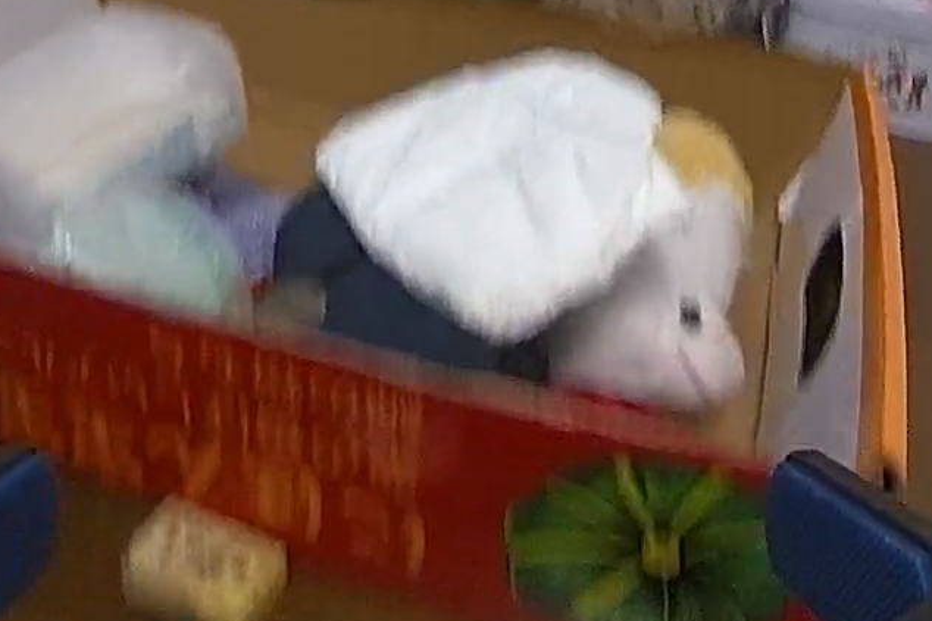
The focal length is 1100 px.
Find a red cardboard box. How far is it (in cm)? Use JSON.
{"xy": [579, 521], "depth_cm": 20.3}
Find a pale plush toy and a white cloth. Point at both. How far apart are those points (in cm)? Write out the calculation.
Pale plush toy: pixel (653, 342), depth ≈ 26.5 cm
White cloth: pixel (506, 189), depth ≈ 25.8 cm
Offset in the image plane ≈ 5.3 cm
Depth offset = 26.5 - 25.8 = 0.7 cm
Total distance = sqrt(offset in the image plane^2 + depth offset^2) = sqrt(5.3^2 + 0.7^2) = 5.3 cm
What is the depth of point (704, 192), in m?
0.306
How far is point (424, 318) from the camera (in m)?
0.250
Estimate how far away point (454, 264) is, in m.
0.245
